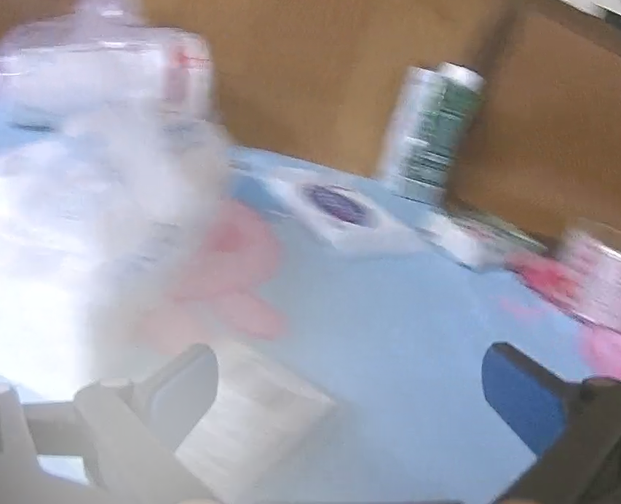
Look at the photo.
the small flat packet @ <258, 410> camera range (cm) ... 18
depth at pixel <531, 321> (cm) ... 30
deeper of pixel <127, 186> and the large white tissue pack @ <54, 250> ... pixel <127, 186>
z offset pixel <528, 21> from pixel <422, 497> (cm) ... 30
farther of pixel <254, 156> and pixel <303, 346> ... pixel <254, 156>
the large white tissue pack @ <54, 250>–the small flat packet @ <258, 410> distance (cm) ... 9
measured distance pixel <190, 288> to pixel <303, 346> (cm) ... 6
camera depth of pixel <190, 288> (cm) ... 24
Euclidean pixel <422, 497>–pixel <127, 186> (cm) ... 14
